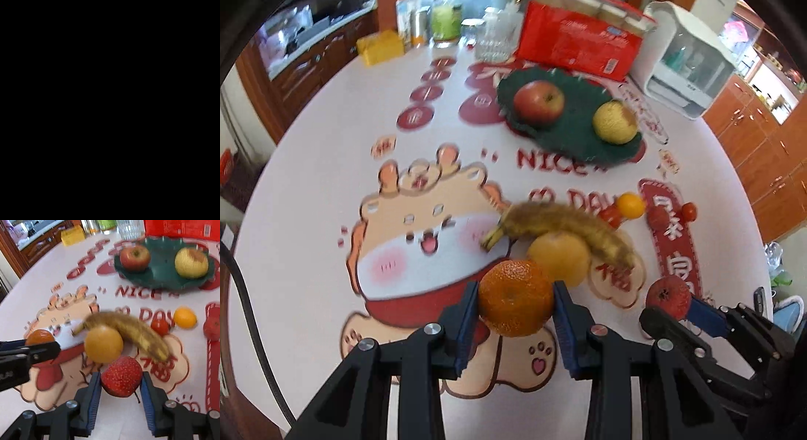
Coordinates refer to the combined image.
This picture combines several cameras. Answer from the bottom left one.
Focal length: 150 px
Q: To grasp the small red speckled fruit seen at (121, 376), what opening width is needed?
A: Around 3.4 centimeters
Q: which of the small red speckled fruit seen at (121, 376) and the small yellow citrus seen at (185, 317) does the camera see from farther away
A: The small yellow citrus
